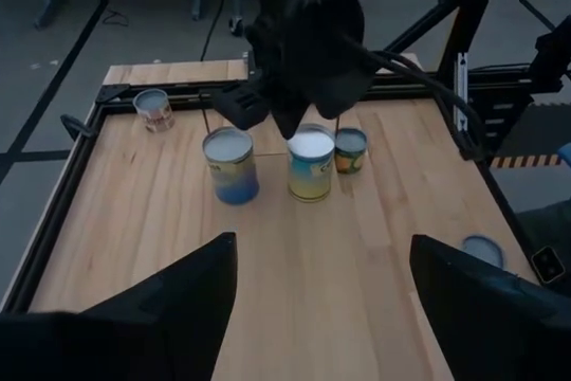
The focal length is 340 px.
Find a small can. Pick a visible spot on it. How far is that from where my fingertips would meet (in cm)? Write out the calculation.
Where the fingertips would meet: at (333, 254), depth ≈ 11.0 cm
Small can: at (152, 104), depth ≈ 66.6 cm
Forward = object depth - fingertip depth = 66.6 - 11.0 = 55.6 cm
Right of the fingertips ≈ -30.1 cm
Down from the fingertips ≈ -19.5 cm
Total distance = √(forward² + right² + down²) = √(55.6² + (-30.1)² + (-19.5)²) = 66.2 cm
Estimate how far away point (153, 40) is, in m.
2.668
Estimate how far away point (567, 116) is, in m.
2.176
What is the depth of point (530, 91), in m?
0.789
